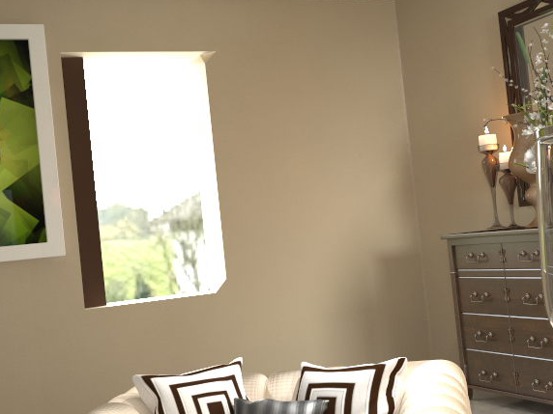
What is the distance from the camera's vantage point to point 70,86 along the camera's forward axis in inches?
178

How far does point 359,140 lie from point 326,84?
0.39 meters

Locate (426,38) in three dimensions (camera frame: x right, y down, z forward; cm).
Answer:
(87, -98, 500)

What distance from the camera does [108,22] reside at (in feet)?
14.8

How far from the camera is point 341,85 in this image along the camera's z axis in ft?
16.7

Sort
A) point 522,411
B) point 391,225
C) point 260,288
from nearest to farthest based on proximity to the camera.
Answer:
point 522,411 < point 260,288 < point 391,225

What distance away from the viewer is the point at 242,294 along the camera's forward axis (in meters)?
4.72

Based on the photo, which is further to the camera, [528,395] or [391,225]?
[391,225]

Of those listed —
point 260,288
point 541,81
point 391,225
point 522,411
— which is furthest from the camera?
point 391,225

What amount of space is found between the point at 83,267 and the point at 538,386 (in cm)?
232

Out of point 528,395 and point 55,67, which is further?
point 55,67

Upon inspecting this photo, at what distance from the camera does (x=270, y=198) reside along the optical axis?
4.84m

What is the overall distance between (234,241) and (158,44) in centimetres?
115

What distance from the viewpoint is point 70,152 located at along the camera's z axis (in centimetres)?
450

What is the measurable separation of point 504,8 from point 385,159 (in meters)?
1.19

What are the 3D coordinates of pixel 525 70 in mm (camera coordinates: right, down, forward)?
(1231, -674, 4267)

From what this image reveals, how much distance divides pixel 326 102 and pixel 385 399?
10.9ft

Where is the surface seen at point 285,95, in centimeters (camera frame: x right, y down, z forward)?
(5, -64, 492)

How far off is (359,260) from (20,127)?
80.9 inches

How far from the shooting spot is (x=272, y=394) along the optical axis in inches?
81.0

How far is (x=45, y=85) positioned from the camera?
14.1 ft

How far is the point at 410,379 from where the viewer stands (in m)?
1.97

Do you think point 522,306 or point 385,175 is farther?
point 385,175
